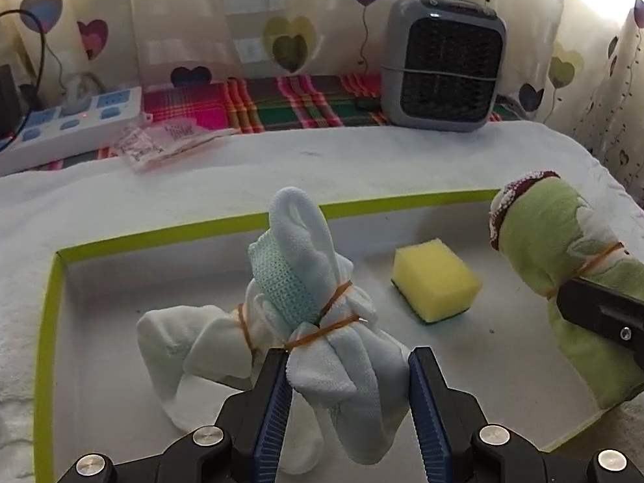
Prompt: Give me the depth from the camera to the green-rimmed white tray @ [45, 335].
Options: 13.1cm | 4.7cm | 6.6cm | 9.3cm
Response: 13.1cm

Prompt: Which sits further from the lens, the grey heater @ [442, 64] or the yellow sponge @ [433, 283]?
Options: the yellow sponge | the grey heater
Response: the grey heater

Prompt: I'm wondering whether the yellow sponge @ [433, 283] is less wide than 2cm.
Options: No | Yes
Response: No

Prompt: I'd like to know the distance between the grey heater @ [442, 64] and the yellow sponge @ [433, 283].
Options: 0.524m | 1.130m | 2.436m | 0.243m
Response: 0.243m

